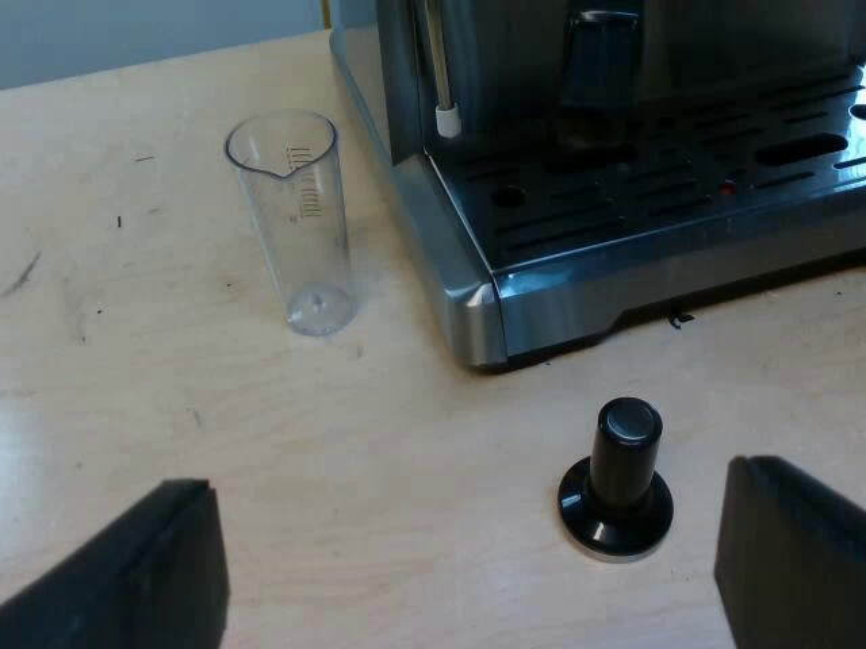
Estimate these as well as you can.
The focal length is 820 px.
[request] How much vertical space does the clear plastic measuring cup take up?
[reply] 112 millimetres
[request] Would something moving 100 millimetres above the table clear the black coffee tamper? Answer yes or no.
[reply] yes
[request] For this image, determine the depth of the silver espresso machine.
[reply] 454 millimetres
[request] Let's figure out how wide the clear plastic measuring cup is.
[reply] 43 millimetres
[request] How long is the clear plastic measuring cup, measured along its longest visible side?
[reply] 119 millimetres
